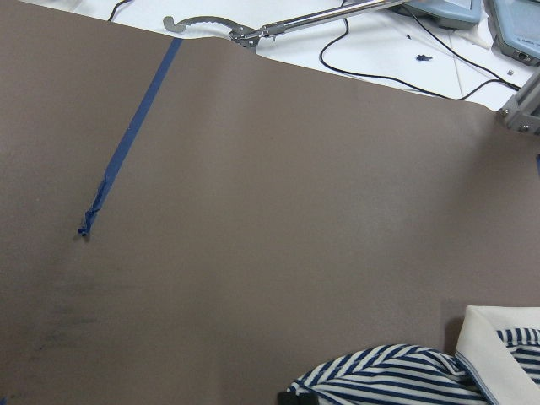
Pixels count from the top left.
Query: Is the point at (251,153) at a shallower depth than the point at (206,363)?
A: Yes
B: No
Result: B
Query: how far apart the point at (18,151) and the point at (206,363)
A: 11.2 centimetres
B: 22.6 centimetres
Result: B
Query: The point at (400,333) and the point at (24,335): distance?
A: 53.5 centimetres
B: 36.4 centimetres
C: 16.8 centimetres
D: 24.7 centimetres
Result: D
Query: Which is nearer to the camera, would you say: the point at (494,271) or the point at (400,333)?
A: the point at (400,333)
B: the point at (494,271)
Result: A
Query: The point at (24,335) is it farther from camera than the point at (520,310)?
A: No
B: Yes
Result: A
